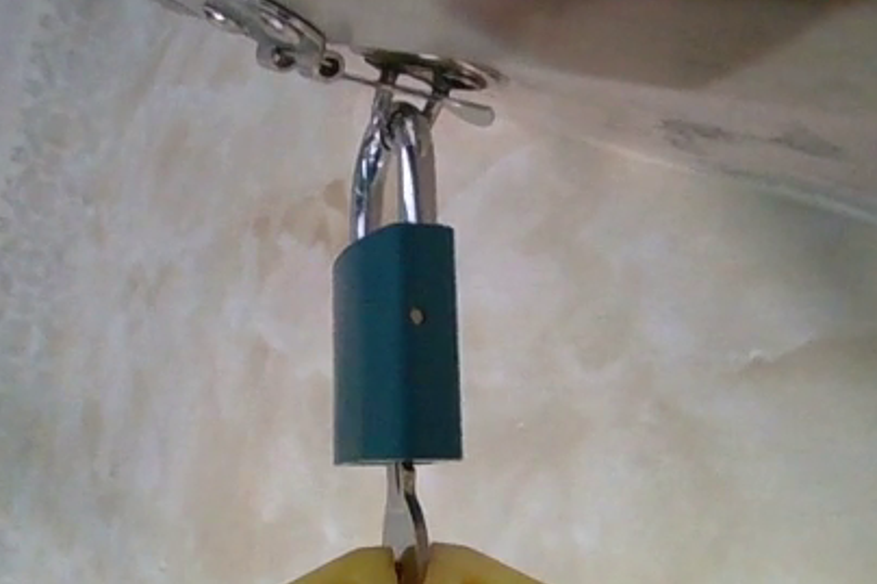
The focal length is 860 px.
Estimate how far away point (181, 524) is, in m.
0.244
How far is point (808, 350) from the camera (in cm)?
11.2
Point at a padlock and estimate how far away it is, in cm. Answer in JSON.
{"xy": [398, 394], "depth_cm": 8.5}
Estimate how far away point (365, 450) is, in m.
0.087
